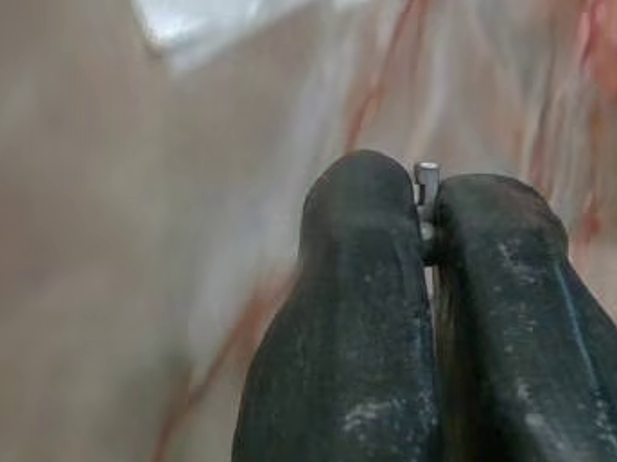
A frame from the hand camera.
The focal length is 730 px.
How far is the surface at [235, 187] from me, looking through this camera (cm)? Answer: I'd say 15 centimeters.
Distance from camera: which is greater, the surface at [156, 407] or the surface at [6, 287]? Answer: The farther one is the surface at [156, 407].
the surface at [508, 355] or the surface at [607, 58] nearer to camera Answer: It looks like the surface at [508, 355] is nearer.
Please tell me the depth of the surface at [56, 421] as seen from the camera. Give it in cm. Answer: Depth: 12 centimeters.
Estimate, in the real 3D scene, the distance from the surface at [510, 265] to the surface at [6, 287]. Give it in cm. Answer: About 8 centimeters apart.
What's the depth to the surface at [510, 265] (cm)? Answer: The depth is 7 centimeters.
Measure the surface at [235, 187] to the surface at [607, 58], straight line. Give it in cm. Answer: Just about 40 centimeters.
